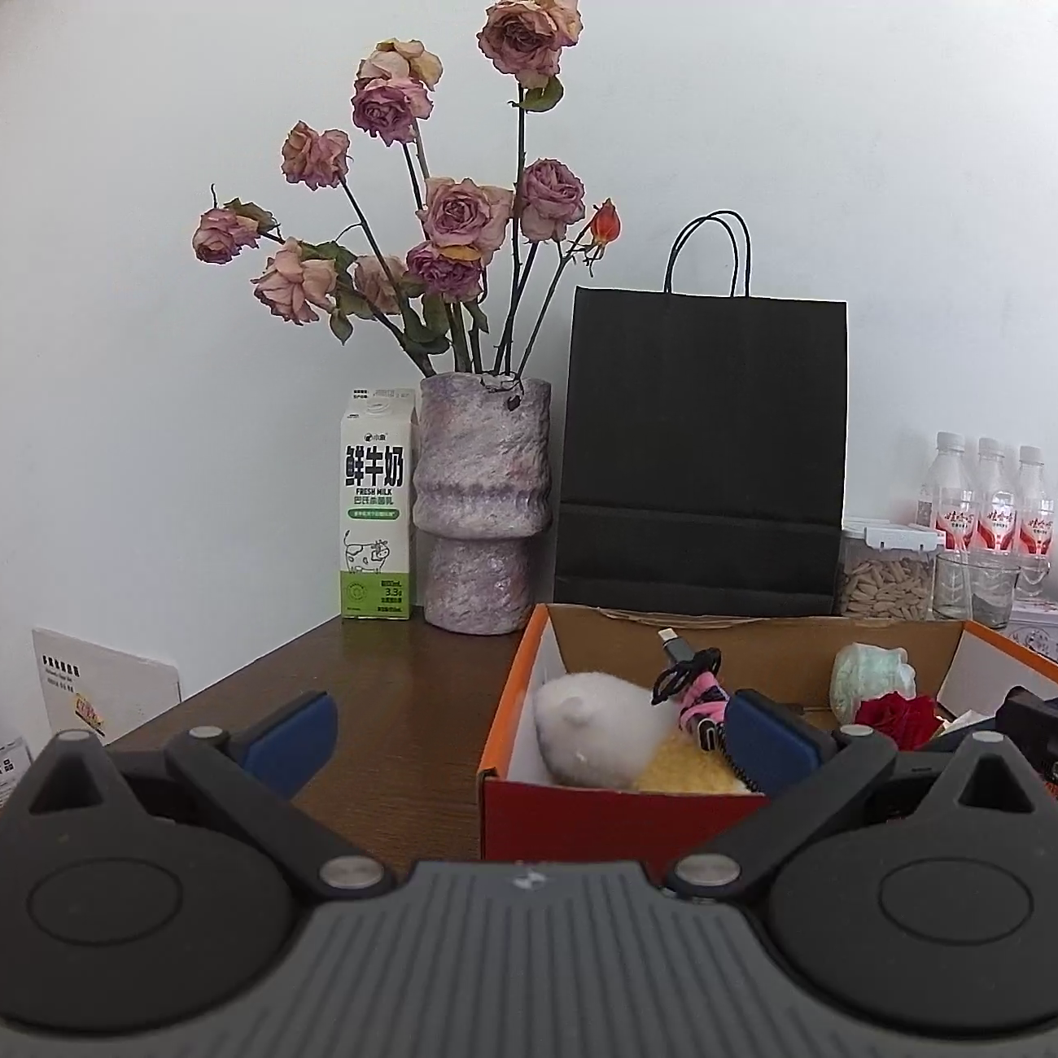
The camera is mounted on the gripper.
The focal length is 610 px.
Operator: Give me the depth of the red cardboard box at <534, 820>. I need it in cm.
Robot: Roughly 18.3 centimetres.
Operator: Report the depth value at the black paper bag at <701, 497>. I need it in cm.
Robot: Close to 51.9 centimetres.
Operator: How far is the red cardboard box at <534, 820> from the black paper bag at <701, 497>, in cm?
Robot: 38.9 centimetres or so.
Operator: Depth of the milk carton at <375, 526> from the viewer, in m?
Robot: I'd say 0.592 metres.
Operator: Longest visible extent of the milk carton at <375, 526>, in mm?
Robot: Estimated 234 millimetres.
